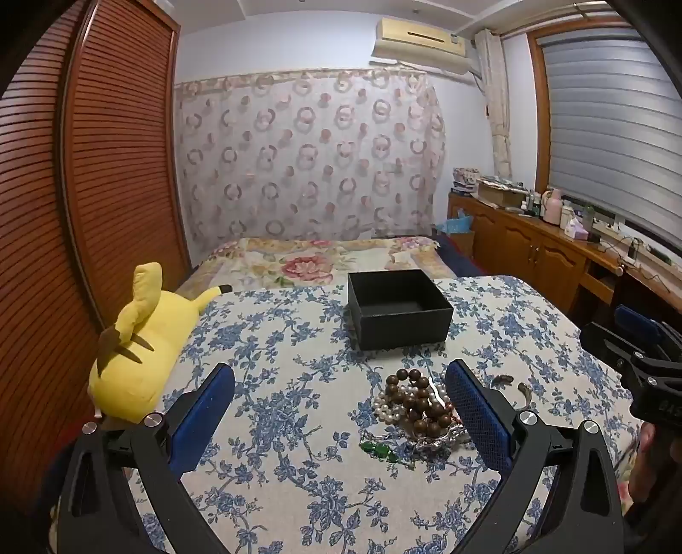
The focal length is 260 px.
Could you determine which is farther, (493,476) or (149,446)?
(493,476)

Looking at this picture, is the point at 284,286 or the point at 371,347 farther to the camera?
the point at 284,286

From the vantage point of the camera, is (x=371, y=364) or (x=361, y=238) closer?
(x=371, y=364)

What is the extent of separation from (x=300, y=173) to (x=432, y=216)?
1.24 metres

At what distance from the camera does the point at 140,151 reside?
28.34 inches

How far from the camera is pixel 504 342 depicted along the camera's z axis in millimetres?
338

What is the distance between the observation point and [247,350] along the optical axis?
34.3cm

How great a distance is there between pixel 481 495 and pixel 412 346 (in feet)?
0.73

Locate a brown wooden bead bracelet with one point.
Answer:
[415,403]

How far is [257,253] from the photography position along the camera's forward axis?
1373 millimetres

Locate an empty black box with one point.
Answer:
[398,308]

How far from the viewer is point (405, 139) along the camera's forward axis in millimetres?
1918

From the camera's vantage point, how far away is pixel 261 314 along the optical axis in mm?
422

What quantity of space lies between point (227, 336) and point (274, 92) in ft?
6.91

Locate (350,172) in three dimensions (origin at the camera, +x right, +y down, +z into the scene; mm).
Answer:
(78, -975, 2028)

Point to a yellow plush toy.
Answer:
(136,345)

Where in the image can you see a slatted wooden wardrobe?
(106,170)

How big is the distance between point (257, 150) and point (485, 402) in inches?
87.74

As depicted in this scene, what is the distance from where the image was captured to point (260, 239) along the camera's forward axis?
1485 mm

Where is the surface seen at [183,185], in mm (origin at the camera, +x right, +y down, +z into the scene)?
(-1352, -905, 1837)

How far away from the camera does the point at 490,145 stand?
1.97 meters
